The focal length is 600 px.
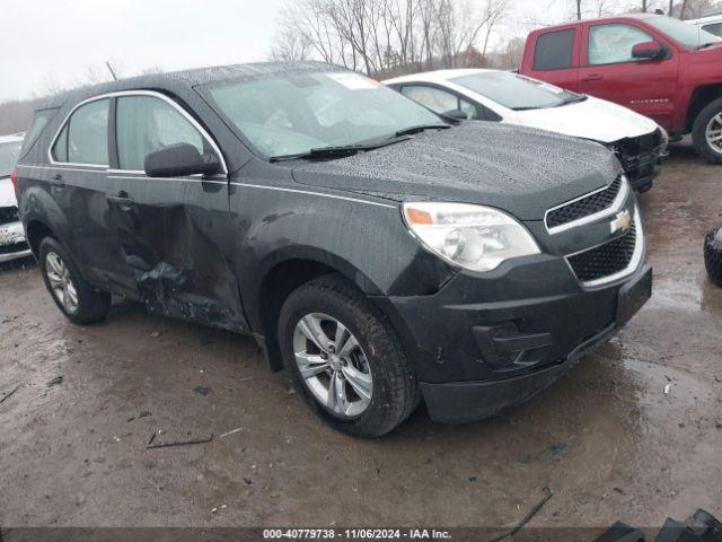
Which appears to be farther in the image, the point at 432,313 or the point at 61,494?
the point at 61,494

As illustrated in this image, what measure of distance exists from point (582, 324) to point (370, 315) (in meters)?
0.86

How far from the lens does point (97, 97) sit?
405cm

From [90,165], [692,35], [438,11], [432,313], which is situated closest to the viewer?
[432,313]

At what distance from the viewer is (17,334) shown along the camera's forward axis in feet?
16.7

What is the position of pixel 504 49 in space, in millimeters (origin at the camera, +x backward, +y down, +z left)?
(-39438, -14630, -9492)

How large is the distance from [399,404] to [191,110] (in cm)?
194

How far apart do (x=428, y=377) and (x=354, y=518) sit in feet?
2.10

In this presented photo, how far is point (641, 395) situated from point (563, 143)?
1.31 metres

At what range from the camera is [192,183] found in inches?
127

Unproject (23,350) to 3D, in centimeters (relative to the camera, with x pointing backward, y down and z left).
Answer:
(-472, 63, 267)

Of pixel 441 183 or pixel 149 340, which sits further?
pixel 149 340

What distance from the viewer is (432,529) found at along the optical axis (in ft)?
7.58

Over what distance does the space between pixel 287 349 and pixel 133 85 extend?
2.01 metres

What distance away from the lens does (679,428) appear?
2625 millimetres

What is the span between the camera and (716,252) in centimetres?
383

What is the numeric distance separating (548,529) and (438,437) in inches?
28.3

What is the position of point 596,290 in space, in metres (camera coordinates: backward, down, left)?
(-2.43, 0.08, -0.96)

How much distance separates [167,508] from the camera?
2615mm

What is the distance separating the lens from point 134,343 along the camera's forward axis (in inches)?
175

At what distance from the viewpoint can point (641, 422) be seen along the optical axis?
106 inches

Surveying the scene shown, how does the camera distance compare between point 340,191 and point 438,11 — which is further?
point 438,11

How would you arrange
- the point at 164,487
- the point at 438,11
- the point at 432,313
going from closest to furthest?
the point at 432,313
the point at 164,487
the point at 438,11
